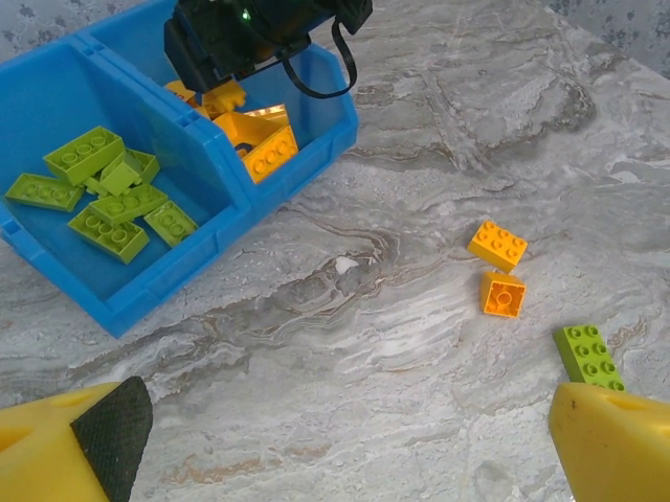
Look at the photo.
| the green brick at column 587, row 360 L-R distance from jaws | 207 millimetres right. |
| side offset from the jaws to the blue tray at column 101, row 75 | 226 millimetres left. |
| the green brick at column 587, row 360 distance from lens | 346 millimetres. |
| the blue tray distance along gripper axis | 336 millimetres. |
| in-hand camera vertical offset from the tool axis to the blue tray | 57 millimetres up. |
